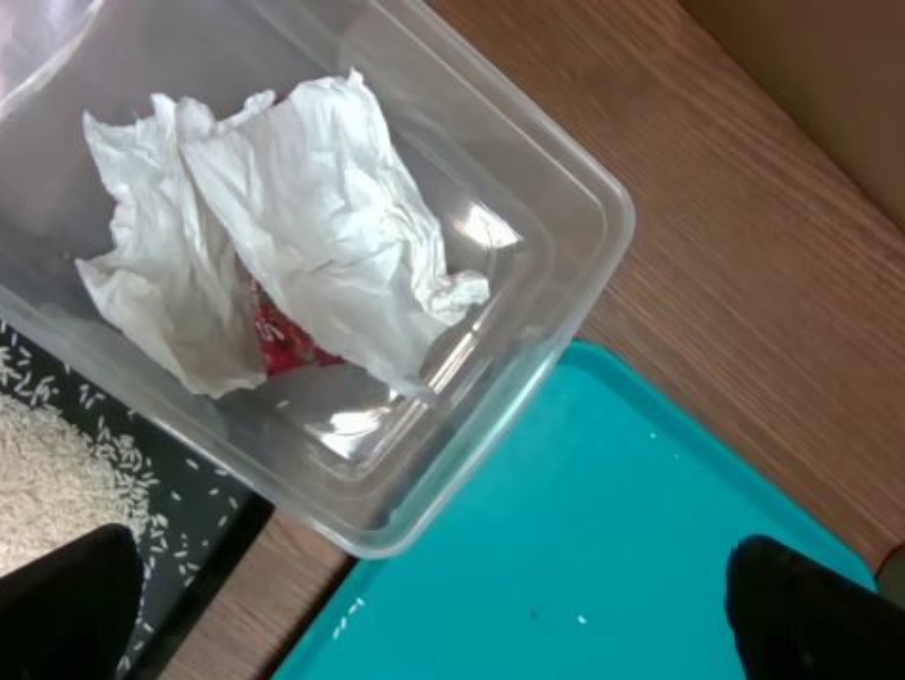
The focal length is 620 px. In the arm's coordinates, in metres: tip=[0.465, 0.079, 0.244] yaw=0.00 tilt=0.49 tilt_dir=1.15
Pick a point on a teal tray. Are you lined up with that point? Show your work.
Teal tray: at (555, 584)
Going straight down, the gripper lands at: (342, 398)
Offset right in the image ≈ 0.125 m
Offset up in the image ≈ -0.110 m
Image right, in the arm's axes = (cos(yaw), sin(yaw)) = (cos(0.00), sin(0.00)) = (1.000, 0.000)
Image up, in the arm's axes = (-sin(yaw), cos(yaw)) = (0.000, 1.000)
Move = offset right * image right + offset up * image up = 0.125 * (1.000, 0.000) + (-0.110) * (0.000, 1.000) = (0.125, -0.110) m
Target = tip + move = (0.465, 0.079) + (0.125, -0.110) = (0.590, -0.031) m
Length of the move = sqrt(0.125^2 + (-0.110)^2) = 0.167 m
Lined up (within 0.02 m)? 0.167 >= 0.02, so no
